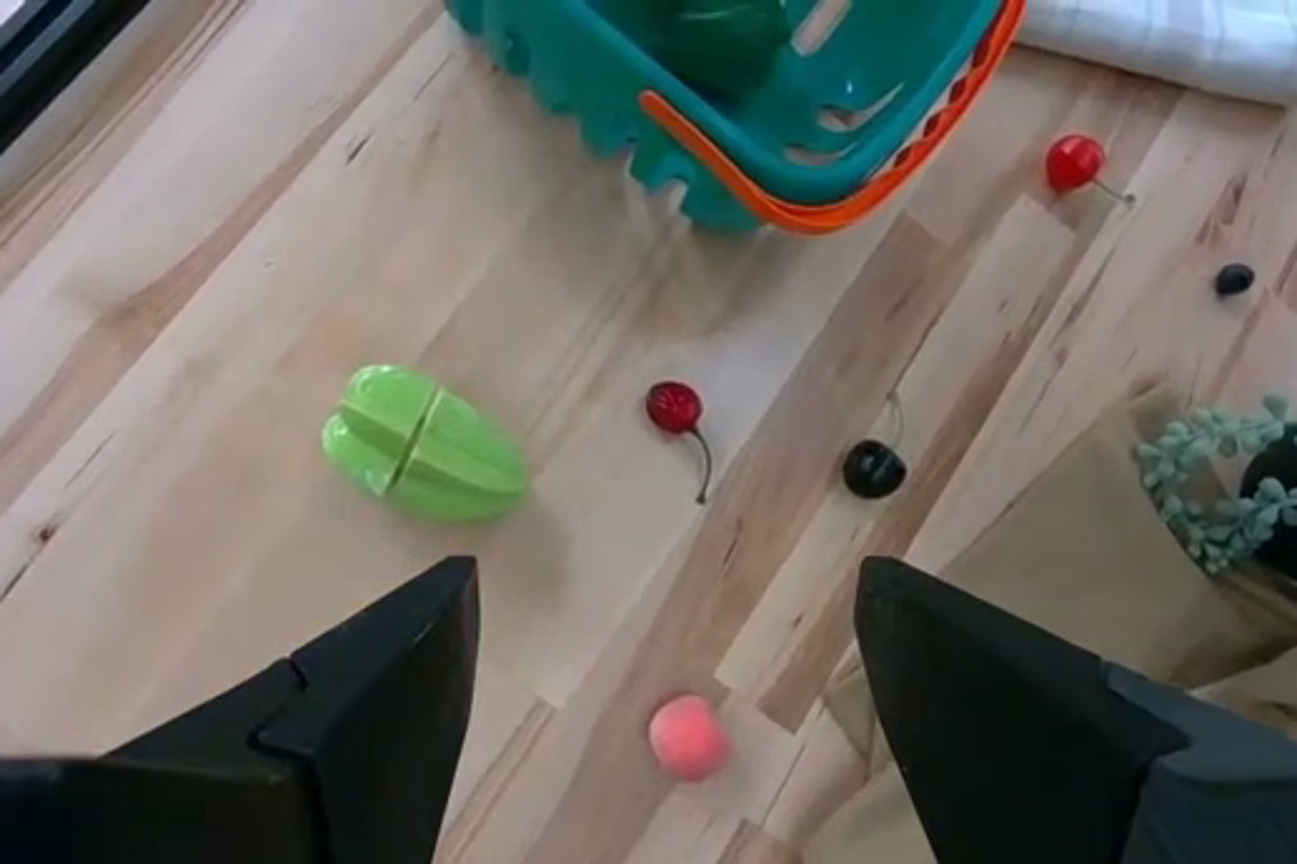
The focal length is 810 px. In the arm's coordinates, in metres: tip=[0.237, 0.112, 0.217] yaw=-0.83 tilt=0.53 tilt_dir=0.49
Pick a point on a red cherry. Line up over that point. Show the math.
Red cherry: at (674, 409)
Where the gripper would land: (558, 594)
Gap right in the picture ≈ 0.048 m
Gap up in the picture ≈ 0.076 m
Picture right, in the arm's axes = (cos(yaw), sin(yaw)) = (cos(-0.83), sin(-0.83)) = (0.675, -0.738)
Picture up, in the arm's axes = (-sin(yaw), cos(yaw)) = (0.738, 0.675)
Move = gap right · picture right + gap up · picture up = 0.048 · (0.675, -0.738) + 0.076 · (0.738, 0.675) = (0.088, 0.016) m
Target = tip + move = (0.237, 0.112) + (0.088, 0.016) = (0.325, 0.128) m
Length of the move = √(0.088² + 0.016²) = 0.089 m
Lined up already (within 0.02 m)? 0.089 ≥ 0.02, so no
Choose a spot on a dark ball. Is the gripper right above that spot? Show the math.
Dark ball: at (875, 467)
Where the gripper would land: (558, 594)
Gap right in the picture ≈ 0.136 m
Gap up in the picture ≈ 0.053 m
Picture right, in the arm's axes = (cos(yaw), sin(yaw)) = (cos(-0.83), sin(-0.83)) = (0.675, -0.738)
Picture up, in the arm's axes = (-sin(yaw), cos(yaw)) = (0.738, 0.675)
Move = gap right · picture right + gap up · picture up = 0.136 · (0.675, -0.738) + 0.053 · (0.738, 0.675) = (0.131, -0.065) m
Target = tip + move = (0.237, 0.112) + (0.131, -0.065) = (0.368, 0.047) m
Length of the move = √(0.131² + (-0.065)²) = 0.146 m
Lined up (within 0.02 m)? 0.146 ≥ 0.02, so no
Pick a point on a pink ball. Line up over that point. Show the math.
Pink ball: at (692, 747)
Where the gripper would land: (558, 594)
Gap right in the picture ≈ 0.051 m
Gap up in the picture ≈ -0.060 m
Picture right, in the arm's axes = (cos(yaw), sin(yaw)) = (cos(-0.83), sin(-0.83)) = (0.675, -0.738)
Picture up, in the arm's axes = (-sin(yaw), cos(yaw)) = (0.738, 0.675)
Move = gap right · picture right + gap up · picture up = 0.051 · (0.675, -0.738) + (-0.060) · (0.738, 0.675) = (-0.010, -0.078) m
Target = tip + move = (0.237, 0.112) + (-0.010, -0.078) = (0.227, 0.034) m
Length of the move = √((-0.010)² + (-0.078)²) = 0.079 m
Lined up already (within 0.02 m)? 0.079 ≥ 0.02, so no
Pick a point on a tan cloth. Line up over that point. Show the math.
Tan cloth: at (1082, 564)
Where the gripper would land: (558, 594)
Gap right in the picture ≈ 0.244 m
Gap up in the picture ≈ 0.010 m
Picture right, in the arm's axes = (cos(yaw), sin(yaw)) = (cos(-0.83), sin(-0.83)) = (0.675, -0.738)
Picture up, in the arm's axes = (-sin(yaw), cos(yaw)) = (0.738, 0.675)
Move = gap right · picture right + gap up · picture up = 0.244 · (0.675, -0.738) + 0.010 · (0.738, 0.675) = (0.172, -0.173) m
Target = tip + move = (0.237, 0.112) + (0.172, -0.173) = (0.409, -0.061) m
Length of the move = √(0.172² + (-0.173)²) = 0.244 m
Lined up already (within 0.02 m)? 0.244 ≥ 0.02, so no
